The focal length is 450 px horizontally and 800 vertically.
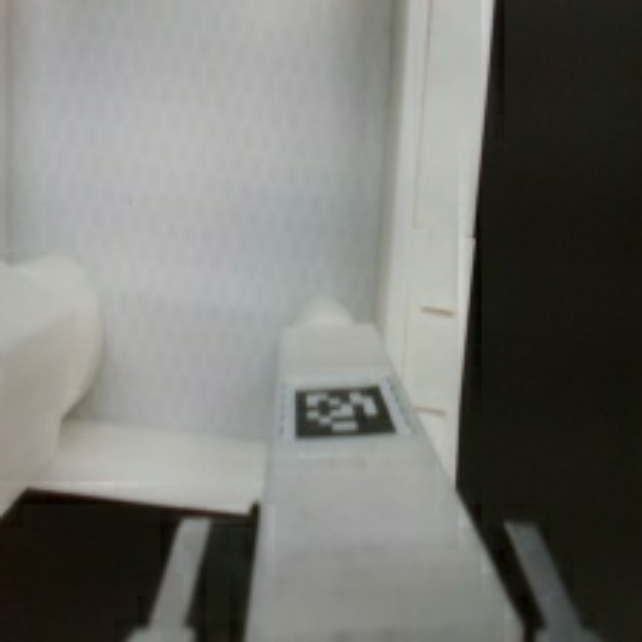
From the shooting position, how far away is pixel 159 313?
180mm

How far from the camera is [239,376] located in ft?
0.603

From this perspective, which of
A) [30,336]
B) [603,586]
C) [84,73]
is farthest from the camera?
[603,586]

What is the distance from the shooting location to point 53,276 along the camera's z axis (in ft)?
0.524

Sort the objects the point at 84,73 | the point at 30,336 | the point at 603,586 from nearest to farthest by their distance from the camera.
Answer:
the point at 30,336 → the point at 84,73 → the point at 603,586

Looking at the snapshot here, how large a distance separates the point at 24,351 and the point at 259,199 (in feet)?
0.274

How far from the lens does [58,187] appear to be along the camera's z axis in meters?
0.173

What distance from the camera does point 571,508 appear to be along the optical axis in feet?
0.643

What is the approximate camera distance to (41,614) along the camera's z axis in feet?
0.619

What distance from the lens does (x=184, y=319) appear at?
0.180 metres

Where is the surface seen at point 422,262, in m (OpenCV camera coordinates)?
(0.033, -0.010, 0.155)

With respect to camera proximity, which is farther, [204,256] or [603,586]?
[603,586]

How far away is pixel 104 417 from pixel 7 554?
0.053 meters

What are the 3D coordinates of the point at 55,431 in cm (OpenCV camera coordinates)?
(-9.1, 2.2, 15.3)

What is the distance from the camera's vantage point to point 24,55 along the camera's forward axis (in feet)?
0.547

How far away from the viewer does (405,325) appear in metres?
0.157

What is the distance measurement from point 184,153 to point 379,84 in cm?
7.6

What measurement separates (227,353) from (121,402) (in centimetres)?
4.4

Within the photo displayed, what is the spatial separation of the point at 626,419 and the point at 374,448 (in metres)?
0.166

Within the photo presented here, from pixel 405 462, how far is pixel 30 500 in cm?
17.6

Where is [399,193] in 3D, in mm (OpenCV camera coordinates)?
(25, -23, 153)

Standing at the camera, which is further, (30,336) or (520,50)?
(520,50)
